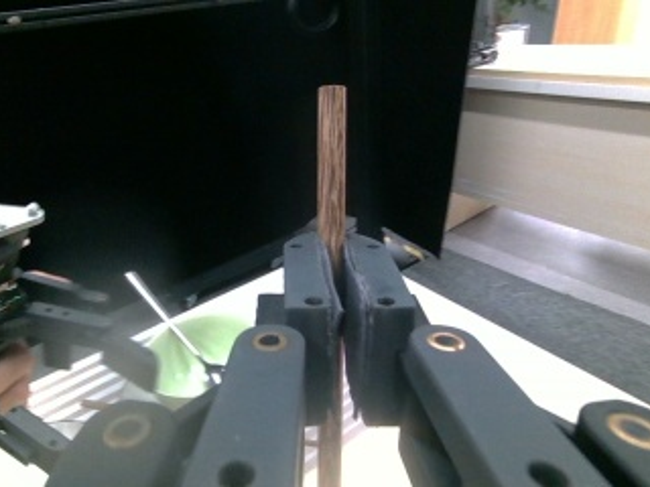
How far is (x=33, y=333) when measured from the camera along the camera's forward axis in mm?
245

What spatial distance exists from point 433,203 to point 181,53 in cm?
94.7

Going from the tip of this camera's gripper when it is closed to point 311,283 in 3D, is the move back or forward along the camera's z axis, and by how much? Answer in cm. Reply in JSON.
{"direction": "back", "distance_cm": 2.5}

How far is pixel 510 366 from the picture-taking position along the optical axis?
0.487 m

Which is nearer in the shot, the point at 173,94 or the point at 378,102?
the point at 173,94

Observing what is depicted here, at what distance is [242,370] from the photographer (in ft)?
0.208

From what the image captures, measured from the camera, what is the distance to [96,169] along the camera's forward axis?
3.982 feet

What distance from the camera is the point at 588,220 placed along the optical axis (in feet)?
4.991

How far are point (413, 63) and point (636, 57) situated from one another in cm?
74.4

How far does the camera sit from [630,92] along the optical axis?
1.265 metres

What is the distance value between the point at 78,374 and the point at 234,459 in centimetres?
56.2

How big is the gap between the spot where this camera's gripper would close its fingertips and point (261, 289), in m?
0.536

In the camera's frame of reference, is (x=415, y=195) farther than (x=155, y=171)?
Yes

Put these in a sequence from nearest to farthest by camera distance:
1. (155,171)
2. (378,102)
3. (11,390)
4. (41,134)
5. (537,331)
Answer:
(11,390)
(41,134)
(155,171)
(537,331)
(378,102)

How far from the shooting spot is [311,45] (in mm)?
1614

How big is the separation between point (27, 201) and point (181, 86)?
0.552m

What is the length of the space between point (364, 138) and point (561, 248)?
3.137ft

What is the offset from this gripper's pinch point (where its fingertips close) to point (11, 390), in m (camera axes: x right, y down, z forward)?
(-0.197, 0.084, 0.147)

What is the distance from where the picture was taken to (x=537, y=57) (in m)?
1.737

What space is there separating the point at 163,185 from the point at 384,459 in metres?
1.199

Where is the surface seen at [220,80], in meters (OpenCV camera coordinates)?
(-0.339, -0.529, 1.401)

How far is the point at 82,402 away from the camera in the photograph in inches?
18.47

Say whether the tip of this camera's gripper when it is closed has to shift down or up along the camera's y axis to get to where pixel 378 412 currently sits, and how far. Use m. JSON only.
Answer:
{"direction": "down", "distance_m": 0.023}

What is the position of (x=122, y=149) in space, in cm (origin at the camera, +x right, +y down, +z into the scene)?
(-59.3, -27.7, 124.8)

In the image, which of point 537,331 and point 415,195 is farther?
point 415,195

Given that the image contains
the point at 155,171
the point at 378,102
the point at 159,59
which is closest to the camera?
the point at 159,59

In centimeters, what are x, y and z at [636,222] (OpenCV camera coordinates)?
(94.6, -6.5, 141.0)
